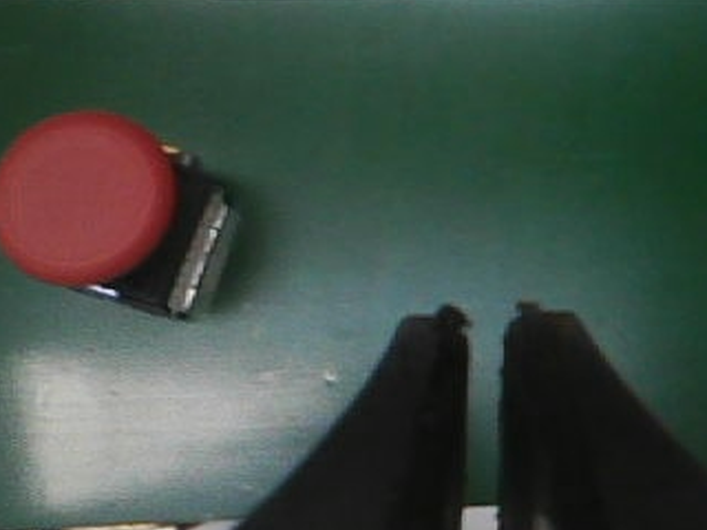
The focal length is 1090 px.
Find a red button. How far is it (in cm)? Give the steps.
Location: (80, 206)
Endpoints: (67, 113), (95, 281)
Size in pixels = √((95 − 67)² + (281 − 113)²) = 170 px
True size ≈ 4.0 cm
Distance from the camera = focal length × true size ÷ size in pixels = 1090 × 4.0 ÷ 170 = 25.6 cm
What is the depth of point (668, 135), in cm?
31.6
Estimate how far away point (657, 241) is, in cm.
30.8
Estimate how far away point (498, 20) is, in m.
0.322
